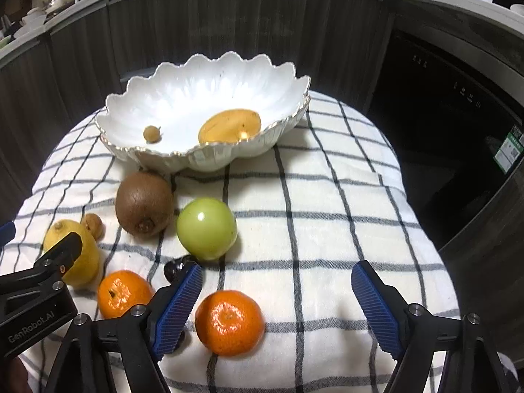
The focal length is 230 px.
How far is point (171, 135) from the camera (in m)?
0.274
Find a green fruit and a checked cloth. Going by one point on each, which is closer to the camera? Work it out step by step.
Green fruit: at (207, 225), depth ≈ 15.5 cm
Checked cloth: at (320, 203), depth ≈ 22.7 cm
Depths: 15.5 < 22.7
Answer: green fruit
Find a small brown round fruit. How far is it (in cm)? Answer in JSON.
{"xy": [144, 203], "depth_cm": 15.9}
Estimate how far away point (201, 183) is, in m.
0.232
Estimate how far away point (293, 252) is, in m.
0.191
